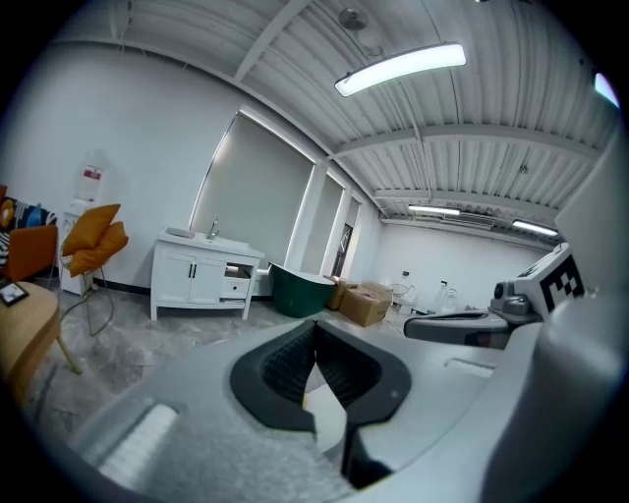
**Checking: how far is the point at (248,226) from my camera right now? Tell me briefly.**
Maybe 1.83 m.

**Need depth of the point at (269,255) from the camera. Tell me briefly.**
Maybe 2.13 m.

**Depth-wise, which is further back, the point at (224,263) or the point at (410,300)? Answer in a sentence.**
The point at (410,300) is more distant.

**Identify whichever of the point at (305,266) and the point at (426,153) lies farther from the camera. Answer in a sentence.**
It would be the point at (305,266).

